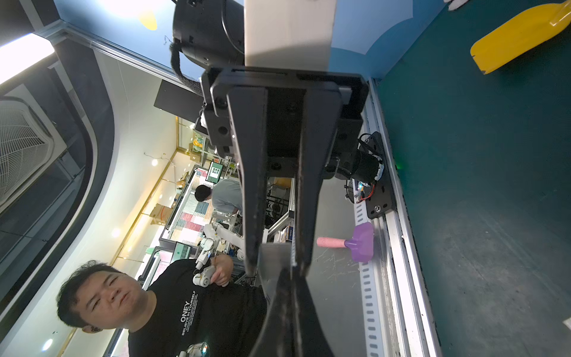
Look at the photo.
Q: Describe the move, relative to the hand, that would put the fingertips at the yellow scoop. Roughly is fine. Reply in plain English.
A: Estimate: 31 centimetres to the right, 10 centimetres up and 24 centimetres forward.
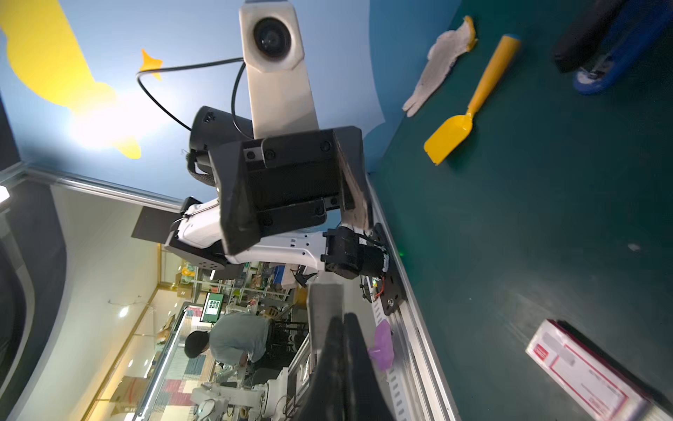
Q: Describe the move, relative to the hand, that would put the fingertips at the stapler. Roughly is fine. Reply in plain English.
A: Estimate: 26 centimetres to the right, 12 centimetres up and 19 centimetres forward.
